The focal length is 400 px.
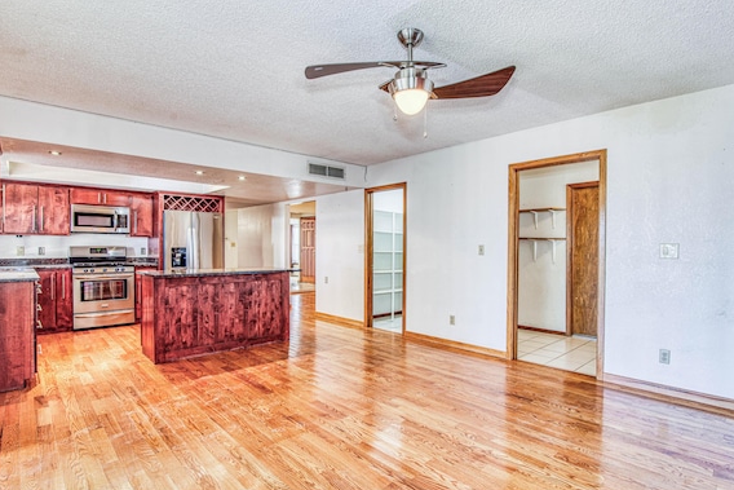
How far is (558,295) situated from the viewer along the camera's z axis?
5.47 meters

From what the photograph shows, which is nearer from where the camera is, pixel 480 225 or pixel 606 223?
pixel 606 223

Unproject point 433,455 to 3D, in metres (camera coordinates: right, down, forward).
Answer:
(0.38, 1.21, 2.24)

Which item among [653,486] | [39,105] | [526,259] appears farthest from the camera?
[526,259]

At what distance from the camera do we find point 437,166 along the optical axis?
16.2ft

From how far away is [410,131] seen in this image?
13.6 ft

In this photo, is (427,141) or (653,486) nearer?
(653,486)

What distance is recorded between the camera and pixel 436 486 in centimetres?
196

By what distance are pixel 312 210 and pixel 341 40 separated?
8498mm

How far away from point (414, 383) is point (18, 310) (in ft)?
11.1

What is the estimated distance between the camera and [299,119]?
3.77 m

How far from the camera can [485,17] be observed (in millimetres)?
2126

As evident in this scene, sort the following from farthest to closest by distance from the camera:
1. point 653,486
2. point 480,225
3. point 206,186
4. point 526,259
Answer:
point 206,186, point 526,259, point 480,225, point 653,486

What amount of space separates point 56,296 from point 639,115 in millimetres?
7190

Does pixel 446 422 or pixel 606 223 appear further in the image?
pixel 606 223

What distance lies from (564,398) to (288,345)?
2.99 metres

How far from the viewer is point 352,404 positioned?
9.78 ft

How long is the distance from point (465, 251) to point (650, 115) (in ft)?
7.04

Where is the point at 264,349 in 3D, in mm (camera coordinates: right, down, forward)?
(-1177, 1207, 4540)

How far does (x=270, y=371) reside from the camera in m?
3.74

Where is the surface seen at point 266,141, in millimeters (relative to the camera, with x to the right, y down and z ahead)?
(-1139, -1176, 4557)

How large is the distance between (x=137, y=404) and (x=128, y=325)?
140 inches

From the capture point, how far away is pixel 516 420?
2.70 meters
